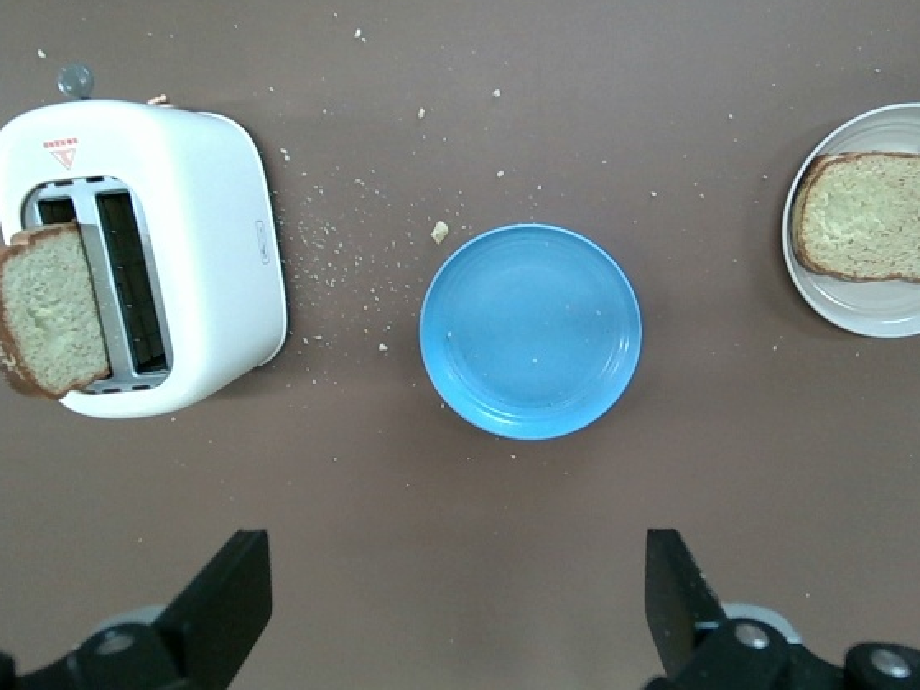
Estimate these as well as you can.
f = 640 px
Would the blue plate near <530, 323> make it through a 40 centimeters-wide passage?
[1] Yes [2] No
[1] Yes
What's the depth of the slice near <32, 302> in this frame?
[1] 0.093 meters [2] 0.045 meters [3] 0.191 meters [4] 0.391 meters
[4] 0.391 meters
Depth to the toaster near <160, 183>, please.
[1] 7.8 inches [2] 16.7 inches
[2] 16.7 inches
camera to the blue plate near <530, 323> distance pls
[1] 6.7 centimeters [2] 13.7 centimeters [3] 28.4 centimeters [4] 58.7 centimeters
[4] 58.7 centimeters
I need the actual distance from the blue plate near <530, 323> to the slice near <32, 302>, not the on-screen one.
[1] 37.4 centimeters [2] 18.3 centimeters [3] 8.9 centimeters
[1] 37.4 centimeters
